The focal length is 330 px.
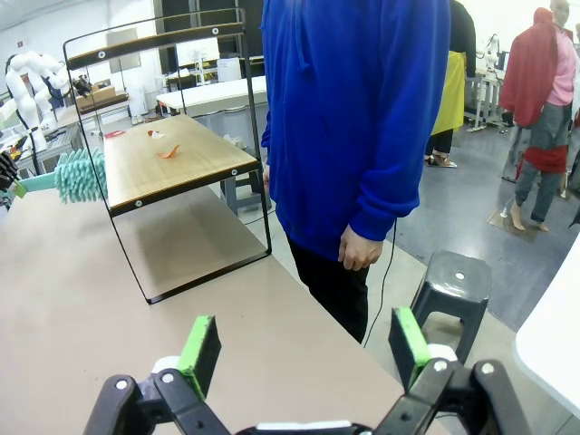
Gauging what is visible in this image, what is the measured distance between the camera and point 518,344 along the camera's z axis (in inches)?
12.81

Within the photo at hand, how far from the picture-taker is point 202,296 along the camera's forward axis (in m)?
0.449

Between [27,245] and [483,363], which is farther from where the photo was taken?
[27,245]

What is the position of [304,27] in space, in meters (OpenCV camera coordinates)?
(0.023, -0.310, 0.445)

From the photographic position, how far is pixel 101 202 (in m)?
0.722

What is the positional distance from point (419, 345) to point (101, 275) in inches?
21.07

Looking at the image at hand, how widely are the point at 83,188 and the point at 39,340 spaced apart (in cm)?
30.7

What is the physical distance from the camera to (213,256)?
52.6 centimetres

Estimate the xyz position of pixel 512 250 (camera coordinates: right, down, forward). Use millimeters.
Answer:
(1410, 156, 1732)

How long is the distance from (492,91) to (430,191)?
108.27 inches

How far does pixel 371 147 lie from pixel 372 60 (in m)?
0.140

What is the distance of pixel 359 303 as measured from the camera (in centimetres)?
81.7

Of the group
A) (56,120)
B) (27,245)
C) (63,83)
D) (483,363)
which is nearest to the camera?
(483,363)

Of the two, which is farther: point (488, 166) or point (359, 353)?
point (488, 166)

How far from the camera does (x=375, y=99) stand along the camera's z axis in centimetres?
45.8

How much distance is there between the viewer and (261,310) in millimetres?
425

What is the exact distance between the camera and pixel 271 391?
0.324m

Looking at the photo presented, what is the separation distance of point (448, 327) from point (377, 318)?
332 mm

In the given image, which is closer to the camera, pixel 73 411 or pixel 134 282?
pixel 73 411

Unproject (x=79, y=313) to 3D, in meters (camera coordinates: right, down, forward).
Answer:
(-0.329, 0.136, 0.420)

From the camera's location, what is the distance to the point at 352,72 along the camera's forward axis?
16.98 inches

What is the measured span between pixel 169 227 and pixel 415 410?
0.601m

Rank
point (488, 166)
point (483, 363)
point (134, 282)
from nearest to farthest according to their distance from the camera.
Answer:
1. point (483, 363)
2. point (134, 282)
3. point (488, 166)
